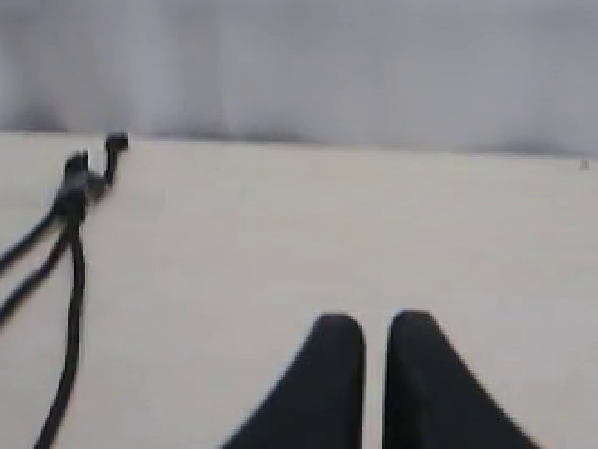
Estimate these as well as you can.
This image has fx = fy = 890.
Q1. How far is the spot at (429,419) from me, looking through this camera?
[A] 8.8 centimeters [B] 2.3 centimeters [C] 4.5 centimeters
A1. A

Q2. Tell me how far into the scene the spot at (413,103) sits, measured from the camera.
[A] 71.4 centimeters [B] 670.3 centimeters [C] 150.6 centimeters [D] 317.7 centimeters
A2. A

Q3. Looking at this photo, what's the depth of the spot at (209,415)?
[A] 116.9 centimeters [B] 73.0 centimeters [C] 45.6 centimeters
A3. C

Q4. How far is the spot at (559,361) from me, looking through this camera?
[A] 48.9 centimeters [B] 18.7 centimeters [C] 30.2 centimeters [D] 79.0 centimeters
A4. A

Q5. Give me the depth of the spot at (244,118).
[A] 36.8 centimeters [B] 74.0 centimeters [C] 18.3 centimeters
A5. B

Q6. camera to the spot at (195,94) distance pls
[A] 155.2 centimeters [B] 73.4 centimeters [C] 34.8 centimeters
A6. B

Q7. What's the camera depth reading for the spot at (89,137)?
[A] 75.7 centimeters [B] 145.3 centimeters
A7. A

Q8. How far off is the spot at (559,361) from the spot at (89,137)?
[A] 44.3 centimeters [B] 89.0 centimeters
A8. A

